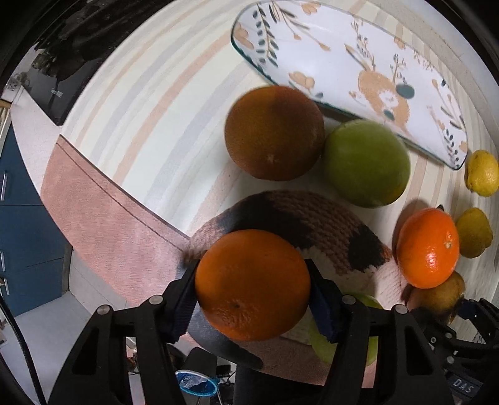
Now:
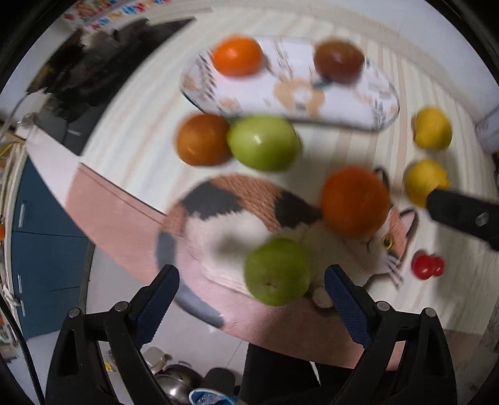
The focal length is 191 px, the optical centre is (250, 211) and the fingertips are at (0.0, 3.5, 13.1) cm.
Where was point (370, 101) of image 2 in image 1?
[443, 129]
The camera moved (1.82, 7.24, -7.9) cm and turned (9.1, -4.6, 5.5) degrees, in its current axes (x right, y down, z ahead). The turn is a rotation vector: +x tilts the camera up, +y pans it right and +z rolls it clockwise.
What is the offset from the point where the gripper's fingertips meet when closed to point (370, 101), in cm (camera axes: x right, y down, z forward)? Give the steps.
In image 1: (443, 129)
Lens distortion: too large to triangulate
Depth by eye ≈ 17.2 cm
Right of the camera ≈ 14.8 cm
Down from the camera ≈ -13.6 cm
Offset = (right, down, depth) - fingertips = (14.8, -13.6, 17.2) - (0.0, 3.5, 13.1) = (14.8, -17.1, 4.1) cm
Would closing now pinch that exact spot? no
